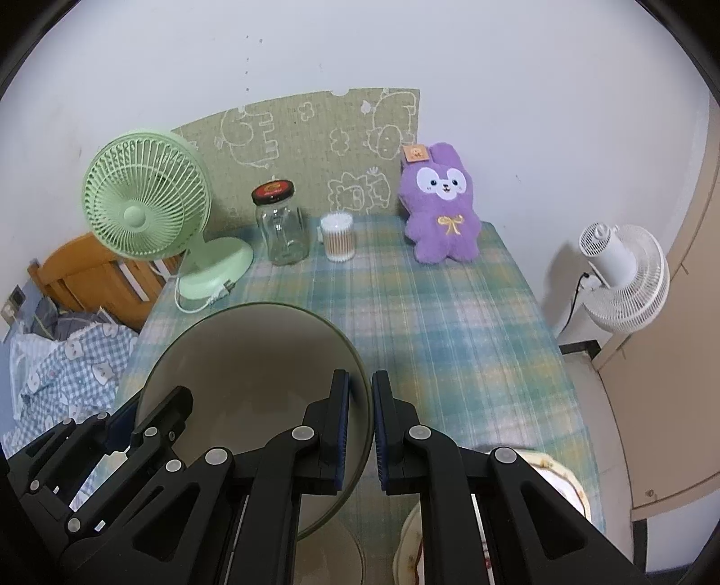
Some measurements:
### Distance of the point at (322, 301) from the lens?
I'd estimate 424 millimeters.

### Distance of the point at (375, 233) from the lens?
I'd estimate 535 millimeters.

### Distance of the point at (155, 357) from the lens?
I'd estimate 366 millimeters.

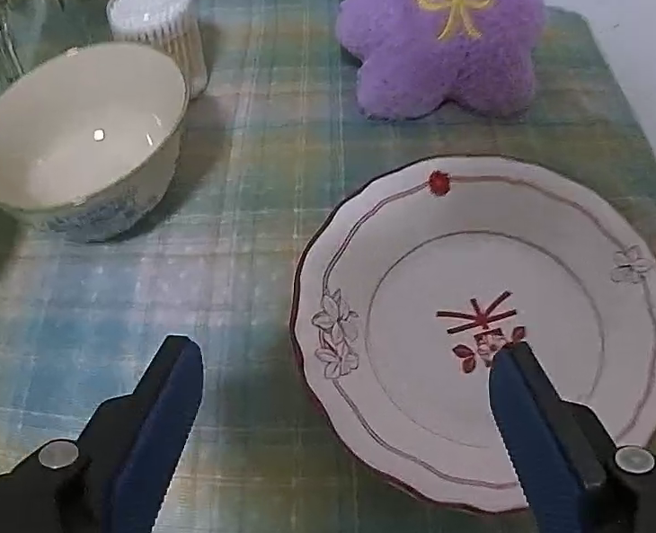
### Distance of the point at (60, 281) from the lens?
I'd estimate 282 millimeters.

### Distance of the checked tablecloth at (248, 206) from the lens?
I'd estimate 305 millimeters.

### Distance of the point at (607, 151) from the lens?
I'd estimate 319 millimeters.

